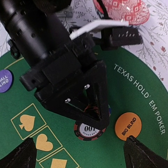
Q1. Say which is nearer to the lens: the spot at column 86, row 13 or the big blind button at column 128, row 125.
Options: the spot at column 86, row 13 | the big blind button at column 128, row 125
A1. the big blind button at column 128, row 125

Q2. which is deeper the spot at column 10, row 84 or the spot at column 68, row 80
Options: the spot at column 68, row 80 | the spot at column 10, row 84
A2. the spot at column 10, row 84

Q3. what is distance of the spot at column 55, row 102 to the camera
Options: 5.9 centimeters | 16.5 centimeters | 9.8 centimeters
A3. 9.8 centimeters

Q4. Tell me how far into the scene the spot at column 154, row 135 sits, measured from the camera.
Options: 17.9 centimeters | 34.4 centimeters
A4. 17.9 centimeters

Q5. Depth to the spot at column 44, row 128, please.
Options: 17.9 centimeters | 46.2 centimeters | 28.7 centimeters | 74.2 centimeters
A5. 17.9 centimeters

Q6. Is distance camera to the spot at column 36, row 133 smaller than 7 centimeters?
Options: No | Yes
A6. No

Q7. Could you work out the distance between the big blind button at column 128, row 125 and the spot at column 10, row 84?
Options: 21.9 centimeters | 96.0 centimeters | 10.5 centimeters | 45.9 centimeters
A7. 21.9 centimeters

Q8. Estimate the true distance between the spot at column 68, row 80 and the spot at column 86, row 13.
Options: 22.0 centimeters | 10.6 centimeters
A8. 22.0 centimeters

